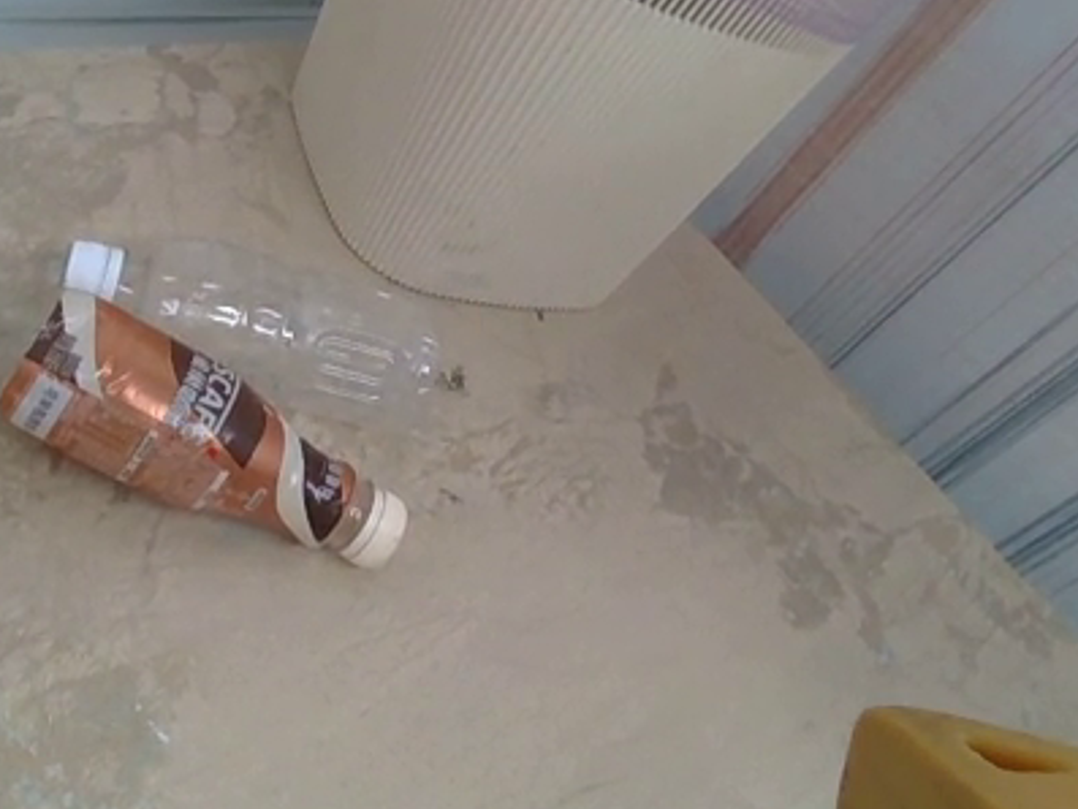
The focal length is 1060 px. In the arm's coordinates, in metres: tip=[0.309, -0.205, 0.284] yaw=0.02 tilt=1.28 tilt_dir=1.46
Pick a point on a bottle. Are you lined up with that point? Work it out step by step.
Bottle: at (343, 348)
Spot straight below the gripper: below the image
Error right in the image ≈ 0.072 m
Error up in the image ≈ 0.288 m
Image right, in the arm's axes = (cos(yaw), sin(yaw)) = (cos(0.02), sin(0.02)) = (1.000, 0.020)
Image up, in the arm's axes = (-sin(yaw), cos(yaw)) = (-0.020, 1.000)
Move = error right × image right + error up × image up = 0.072 × (1.000, 0.020) + 0.288 × (-0.020, 1.000) = (0.066, 0.289) m
Target = tip + move = (0.309, -0.205) + (0.066, 0.289) = (0.375, 0.084) m
Distance to move = √(0.066² + 0.289²) = 0.296 m
Lined up (within 0.02 m)? 0.296 ≥ 0.02, so no
